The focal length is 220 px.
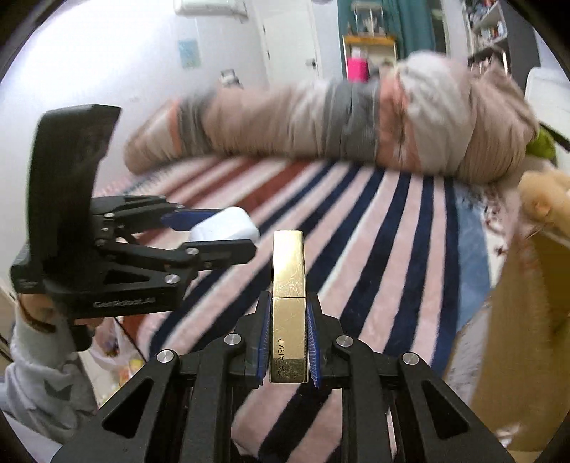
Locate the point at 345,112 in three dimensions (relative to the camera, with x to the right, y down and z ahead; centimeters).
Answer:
(15.7, -33.8, 48.0)

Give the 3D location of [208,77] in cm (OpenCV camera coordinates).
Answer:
(-93.1, -202.9, 199.3)

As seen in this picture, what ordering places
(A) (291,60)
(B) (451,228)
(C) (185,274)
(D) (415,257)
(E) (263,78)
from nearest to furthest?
(C) (185,274) < (D) (415,257) < (B) (451,228) < (A) (291,60) < (E) (263,78)

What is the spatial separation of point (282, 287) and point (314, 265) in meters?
0.21

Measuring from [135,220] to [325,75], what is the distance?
322.8cm

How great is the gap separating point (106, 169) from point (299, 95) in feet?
6.62

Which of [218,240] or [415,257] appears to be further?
[415,257]

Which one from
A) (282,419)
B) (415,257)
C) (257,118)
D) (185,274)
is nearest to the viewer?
(185,274)

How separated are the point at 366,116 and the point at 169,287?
1.874 feet

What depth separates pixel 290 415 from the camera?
17.1 centimetres

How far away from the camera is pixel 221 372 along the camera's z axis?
0.06 m

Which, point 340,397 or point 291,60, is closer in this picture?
point 340,397

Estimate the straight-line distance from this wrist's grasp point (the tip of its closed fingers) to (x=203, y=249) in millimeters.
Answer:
60

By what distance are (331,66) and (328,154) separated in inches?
106.06

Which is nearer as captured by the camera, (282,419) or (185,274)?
(185,274)

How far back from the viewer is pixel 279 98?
53.5 centimetres

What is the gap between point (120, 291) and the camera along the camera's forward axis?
0.08m

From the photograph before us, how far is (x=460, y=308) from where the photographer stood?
0.723 feet

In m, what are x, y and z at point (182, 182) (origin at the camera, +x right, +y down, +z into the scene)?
(-0.316, -0.187, 0.612)

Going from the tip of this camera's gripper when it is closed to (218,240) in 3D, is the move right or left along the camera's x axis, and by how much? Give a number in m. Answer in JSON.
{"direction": "left", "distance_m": 0.044}

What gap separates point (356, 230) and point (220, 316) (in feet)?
0.85

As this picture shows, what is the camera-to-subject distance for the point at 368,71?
178.3 centimetres

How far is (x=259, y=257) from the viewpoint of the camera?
1.134 feet

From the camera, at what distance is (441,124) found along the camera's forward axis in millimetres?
346

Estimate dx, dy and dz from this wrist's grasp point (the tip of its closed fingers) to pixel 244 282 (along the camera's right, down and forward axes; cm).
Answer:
(-6.0, 2.1, 18.3)

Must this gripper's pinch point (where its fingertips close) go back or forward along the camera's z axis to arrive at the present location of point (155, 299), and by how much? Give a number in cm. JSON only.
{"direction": "back", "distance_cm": 4.0}

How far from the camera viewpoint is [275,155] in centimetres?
66.7
